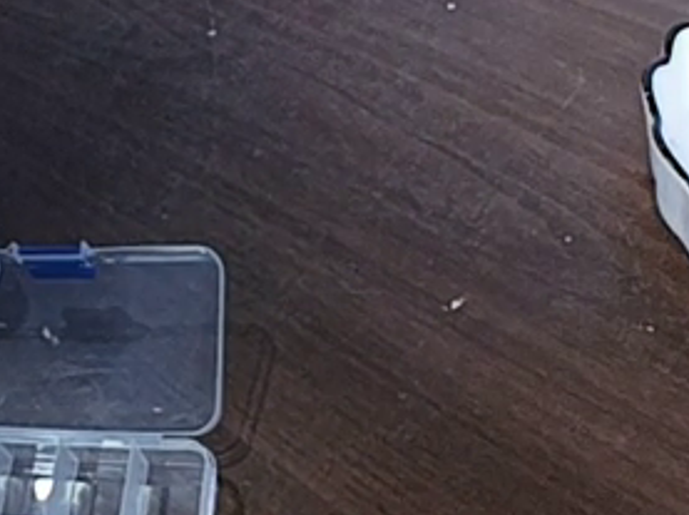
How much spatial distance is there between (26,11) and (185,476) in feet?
1.002

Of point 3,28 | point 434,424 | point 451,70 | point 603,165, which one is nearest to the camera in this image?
point 434,424

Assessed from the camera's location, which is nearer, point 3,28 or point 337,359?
point 337,359

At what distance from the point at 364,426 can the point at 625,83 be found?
0.207 metres

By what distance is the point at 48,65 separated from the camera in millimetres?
412

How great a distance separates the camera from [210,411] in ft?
0.945

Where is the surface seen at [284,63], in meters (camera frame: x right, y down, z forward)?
(-0.028, -0.093, 0.398)

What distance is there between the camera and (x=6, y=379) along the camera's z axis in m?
0.299

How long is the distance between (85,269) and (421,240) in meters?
0.130

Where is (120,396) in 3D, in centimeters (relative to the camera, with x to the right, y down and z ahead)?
(-7.9, 5.1, 29.3)

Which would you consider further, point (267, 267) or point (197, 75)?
point (197, 75)

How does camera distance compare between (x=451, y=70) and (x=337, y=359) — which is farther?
(x=451, y=70)

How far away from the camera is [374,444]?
0.278m

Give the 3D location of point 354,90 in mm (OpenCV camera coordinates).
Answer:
(5, -76, 384)

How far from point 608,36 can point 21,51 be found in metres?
0.308

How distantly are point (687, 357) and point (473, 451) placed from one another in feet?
0.284

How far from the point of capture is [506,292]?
12.28 inches

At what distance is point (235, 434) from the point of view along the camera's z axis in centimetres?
28.2

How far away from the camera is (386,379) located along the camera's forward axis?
0.961 ft

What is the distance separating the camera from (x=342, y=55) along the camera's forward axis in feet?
1.313

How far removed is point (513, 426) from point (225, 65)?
0.226 meters

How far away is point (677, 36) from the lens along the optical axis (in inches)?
12.77

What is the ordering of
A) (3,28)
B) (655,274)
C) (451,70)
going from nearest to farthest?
(655,274), (451,70), (3,28)
